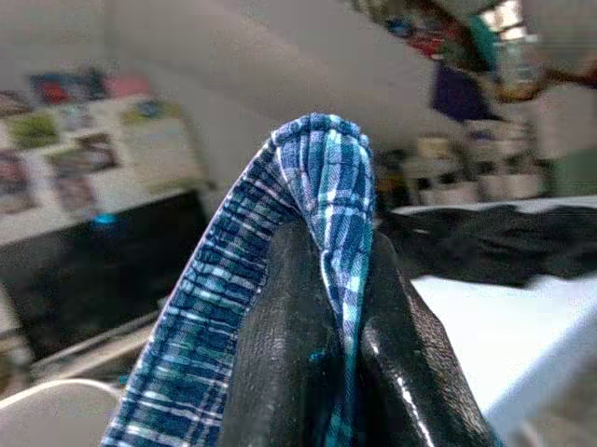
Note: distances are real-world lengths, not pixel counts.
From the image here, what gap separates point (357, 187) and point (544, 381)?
0.415 meters

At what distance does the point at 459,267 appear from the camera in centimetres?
62.6

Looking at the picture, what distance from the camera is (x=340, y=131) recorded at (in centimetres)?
8.6

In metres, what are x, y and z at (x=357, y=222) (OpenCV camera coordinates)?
(0.011, 0.000, 0.073)

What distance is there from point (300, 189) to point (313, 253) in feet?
0.060

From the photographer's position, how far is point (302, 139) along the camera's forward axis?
8.8 centimetres

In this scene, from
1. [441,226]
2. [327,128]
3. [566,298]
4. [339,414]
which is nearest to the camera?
[339,414]

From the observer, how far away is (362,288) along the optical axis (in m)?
0.065

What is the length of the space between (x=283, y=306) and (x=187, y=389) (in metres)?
0.073

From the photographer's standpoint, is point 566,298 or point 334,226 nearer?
point 334,226

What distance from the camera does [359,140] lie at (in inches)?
3.34

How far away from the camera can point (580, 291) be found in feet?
1.577

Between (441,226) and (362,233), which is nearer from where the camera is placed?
(362,233)

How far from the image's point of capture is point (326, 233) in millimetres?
72

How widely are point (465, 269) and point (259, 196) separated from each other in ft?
1.921

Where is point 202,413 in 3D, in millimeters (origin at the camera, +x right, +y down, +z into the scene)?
(-29, 58, 114)

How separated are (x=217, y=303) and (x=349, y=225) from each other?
61 millimetres

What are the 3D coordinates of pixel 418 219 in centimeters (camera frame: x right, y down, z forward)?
(25.0, -0.9, 78.8)

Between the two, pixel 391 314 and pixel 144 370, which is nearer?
pixel 391 314

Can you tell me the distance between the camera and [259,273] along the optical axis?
0.118m

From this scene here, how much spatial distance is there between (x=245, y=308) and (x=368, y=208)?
61mm

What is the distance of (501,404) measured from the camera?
1.124ft

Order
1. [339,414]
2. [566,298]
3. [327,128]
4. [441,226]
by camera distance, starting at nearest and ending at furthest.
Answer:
[339,414]
[327,128]
[566,298]
[441,226]
